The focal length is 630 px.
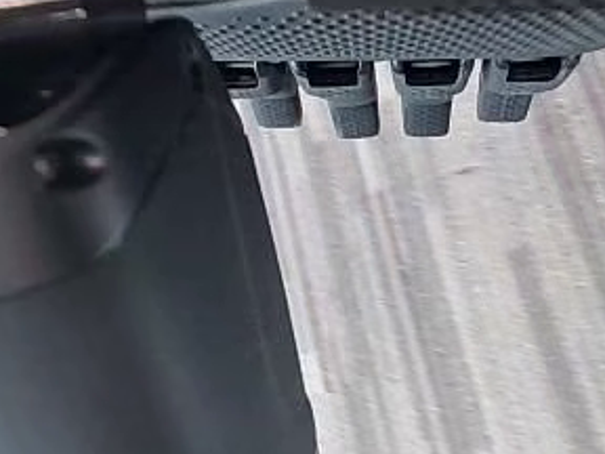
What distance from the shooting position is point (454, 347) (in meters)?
0.692

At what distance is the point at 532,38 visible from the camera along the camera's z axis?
0.274 feet

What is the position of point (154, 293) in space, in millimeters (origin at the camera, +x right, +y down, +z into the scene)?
(-12, 6, 55)

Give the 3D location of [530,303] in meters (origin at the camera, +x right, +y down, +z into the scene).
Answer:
(0.242, 0.081, 0.650)

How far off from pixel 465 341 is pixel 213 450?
0.661 meters

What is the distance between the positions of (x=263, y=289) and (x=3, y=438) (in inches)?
1.16

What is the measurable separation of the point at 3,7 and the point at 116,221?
2.0 centimetres

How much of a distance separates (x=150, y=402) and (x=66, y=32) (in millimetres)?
32

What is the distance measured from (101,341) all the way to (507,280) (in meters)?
0.663

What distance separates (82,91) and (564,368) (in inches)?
25.64

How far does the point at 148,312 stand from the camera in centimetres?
5.5

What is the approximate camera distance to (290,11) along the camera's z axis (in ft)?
0.234

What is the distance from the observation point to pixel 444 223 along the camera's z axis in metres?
0.727

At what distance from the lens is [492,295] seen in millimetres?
676

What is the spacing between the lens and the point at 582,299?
2.025 ft

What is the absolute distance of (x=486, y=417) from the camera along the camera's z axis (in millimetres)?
657

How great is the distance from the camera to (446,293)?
0.710 meters

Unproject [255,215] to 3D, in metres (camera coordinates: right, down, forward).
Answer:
(-0.005, -0.001, 0.072)
